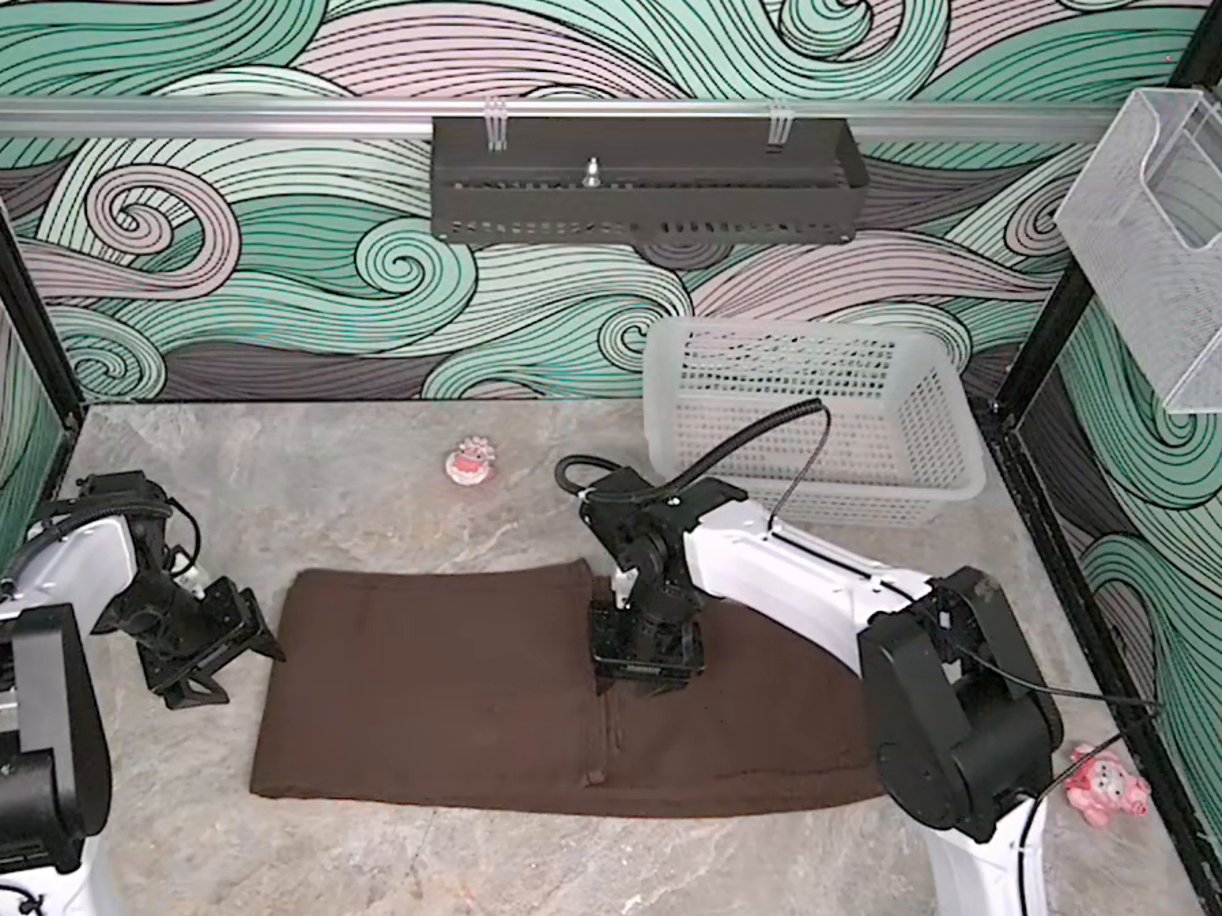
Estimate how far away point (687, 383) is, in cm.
125.2
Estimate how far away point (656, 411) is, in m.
1.107
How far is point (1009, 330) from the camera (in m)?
1.216
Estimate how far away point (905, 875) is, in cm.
86.7
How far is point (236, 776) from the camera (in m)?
0.930
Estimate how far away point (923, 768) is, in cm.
55.4
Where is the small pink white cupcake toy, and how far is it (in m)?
(472, 463), 1.147 m
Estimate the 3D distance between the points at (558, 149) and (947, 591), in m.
0.606
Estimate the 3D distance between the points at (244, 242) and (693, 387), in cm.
57.1
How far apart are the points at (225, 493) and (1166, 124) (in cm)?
105.7
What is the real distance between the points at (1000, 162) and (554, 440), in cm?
57.1
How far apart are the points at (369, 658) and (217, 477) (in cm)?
32.6
